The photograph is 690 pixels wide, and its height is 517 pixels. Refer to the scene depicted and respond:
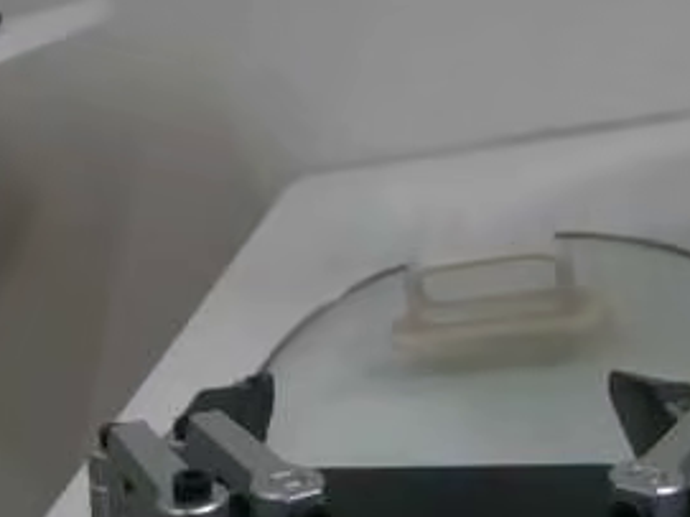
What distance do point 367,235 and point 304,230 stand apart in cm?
6.4

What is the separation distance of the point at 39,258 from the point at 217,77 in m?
0.306

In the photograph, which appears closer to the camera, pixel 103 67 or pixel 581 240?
pixel 581 240

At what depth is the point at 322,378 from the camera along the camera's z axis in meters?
0.481

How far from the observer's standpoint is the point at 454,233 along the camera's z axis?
0.612 metres

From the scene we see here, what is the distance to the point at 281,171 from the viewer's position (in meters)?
0.828

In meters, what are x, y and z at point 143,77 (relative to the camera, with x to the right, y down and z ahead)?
(-0.194, -0.176, 0.815)

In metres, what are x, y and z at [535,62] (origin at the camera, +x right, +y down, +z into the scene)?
(0.171, -0.174, 0.725)

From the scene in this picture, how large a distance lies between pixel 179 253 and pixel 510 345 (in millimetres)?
512

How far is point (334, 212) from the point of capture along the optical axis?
708 mm

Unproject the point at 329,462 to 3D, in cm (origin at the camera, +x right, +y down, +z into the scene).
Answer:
(-0.6, 9.7, 41.1)

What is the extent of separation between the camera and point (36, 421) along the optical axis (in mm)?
1047

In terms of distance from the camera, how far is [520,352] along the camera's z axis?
45.1cm

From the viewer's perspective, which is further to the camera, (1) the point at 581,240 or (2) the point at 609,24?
(2) the point at 609,24

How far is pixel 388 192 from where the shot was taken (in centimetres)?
72.1

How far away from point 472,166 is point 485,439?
375 millimetres

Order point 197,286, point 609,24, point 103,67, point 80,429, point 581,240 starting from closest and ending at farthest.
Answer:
point 581,240 → point 609,24 → point 103,67 → point 197,286 → point 80,429

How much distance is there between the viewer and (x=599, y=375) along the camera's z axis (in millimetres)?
416

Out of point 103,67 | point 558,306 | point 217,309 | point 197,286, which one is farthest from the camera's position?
point 197,286

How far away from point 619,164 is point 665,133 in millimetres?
68

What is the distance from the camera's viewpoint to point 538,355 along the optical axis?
44.5cm

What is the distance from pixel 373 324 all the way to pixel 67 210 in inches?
19.69

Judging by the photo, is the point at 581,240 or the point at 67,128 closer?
the point at 581,240
